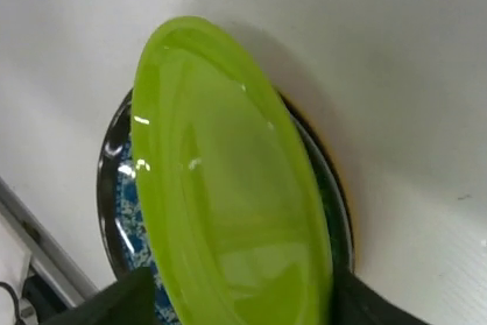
Question: Is the robot's tool lined up with the lime green plate seen at (227, 188), allowing 2 centimeters of error? Return a boolean.
Answer: True

Question: What's the forward offset of the lime green plate seen at (227, 188) from the fingertips along the tool axis? [centimetres] Leave out the unit.
Answer: 4.4

